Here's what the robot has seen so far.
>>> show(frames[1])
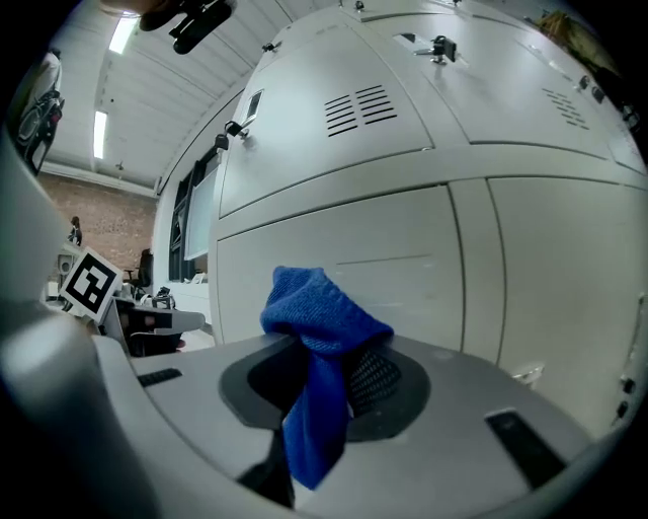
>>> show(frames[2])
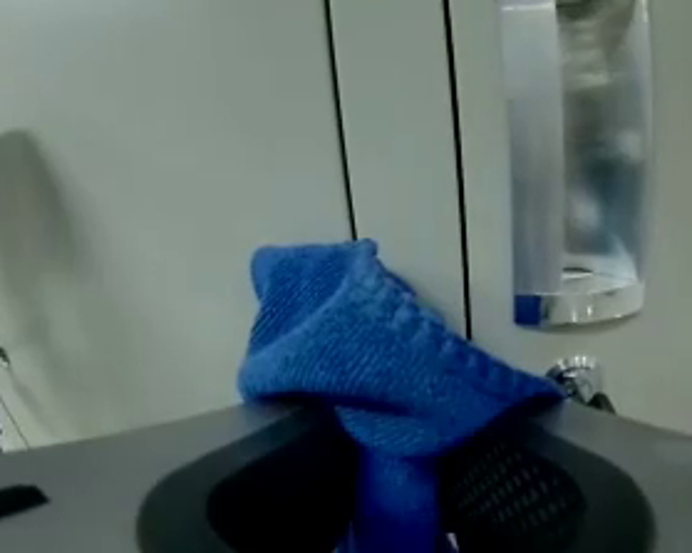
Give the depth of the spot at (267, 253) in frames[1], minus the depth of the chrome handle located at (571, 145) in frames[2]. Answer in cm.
6 cm
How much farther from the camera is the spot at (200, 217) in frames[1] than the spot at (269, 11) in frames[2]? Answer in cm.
176 cm
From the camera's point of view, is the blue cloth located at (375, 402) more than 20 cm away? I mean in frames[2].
no
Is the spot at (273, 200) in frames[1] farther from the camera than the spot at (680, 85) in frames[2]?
yes
